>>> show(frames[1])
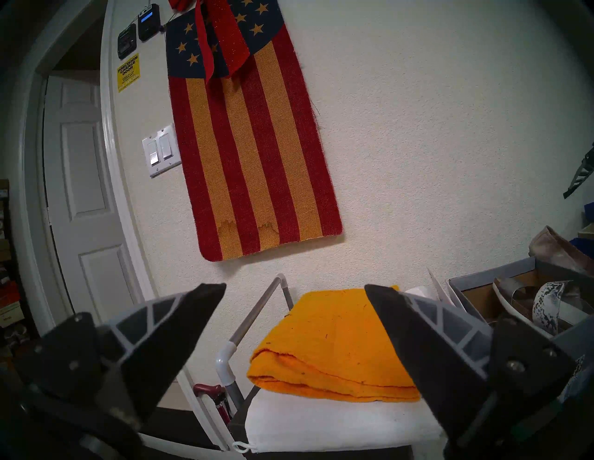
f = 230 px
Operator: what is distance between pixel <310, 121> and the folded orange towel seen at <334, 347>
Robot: 17.0 inches
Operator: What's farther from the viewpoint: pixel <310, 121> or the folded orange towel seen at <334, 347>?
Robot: pixel <310, 121>
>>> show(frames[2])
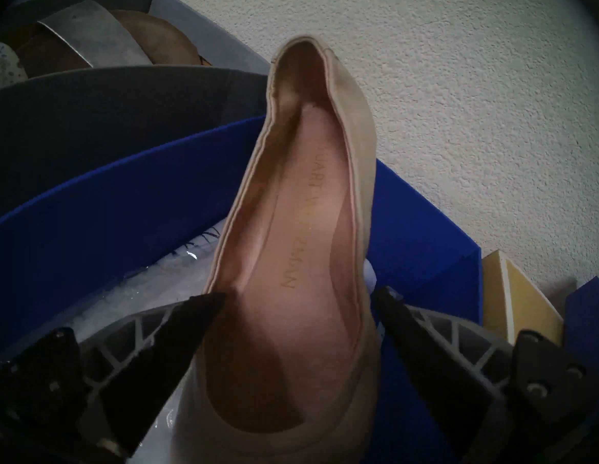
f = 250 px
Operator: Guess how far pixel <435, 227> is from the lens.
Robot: 6.6 inches
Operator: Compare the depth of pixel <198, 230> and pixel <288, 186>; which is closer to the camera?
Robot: pixel <288, 186>
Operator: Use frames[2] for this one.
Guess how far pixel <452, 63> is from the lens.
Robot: 6.3 inches
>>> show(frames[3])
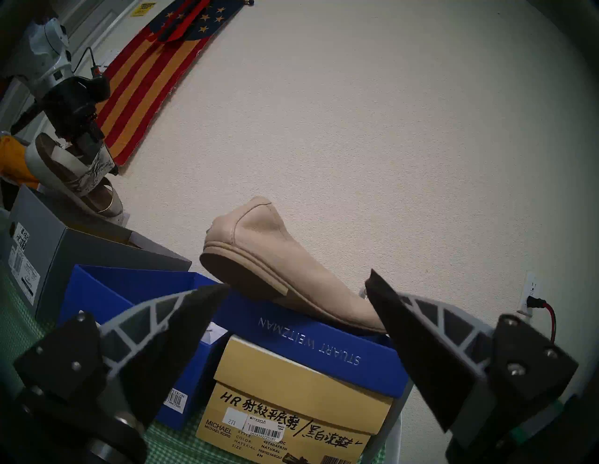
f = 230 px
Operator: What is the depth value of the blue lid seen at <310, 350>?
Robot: 6.3 inches
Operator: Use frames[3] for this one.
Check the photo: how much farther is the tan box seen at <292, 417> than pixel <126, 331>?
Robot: 3.5 inches
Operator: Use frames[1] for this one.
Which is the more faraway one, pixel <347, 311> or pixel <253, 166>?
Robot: pixel <253, 166>
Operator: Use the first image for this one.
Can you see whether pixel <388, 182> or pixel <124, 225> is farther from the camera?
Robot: pixel <124, 225>
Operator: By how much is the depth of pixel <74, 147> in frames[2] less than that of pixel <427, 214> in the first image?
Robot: 14.7 inches
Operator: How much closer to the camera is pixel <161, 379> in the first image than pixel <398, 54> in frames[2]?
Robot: 4.3 inches
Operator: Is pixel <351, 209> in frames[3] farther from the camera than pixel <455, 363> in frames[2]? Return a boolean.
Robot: true
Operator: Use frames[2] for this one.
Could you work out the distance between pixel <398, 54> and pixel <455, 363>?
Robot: 8.3 inches
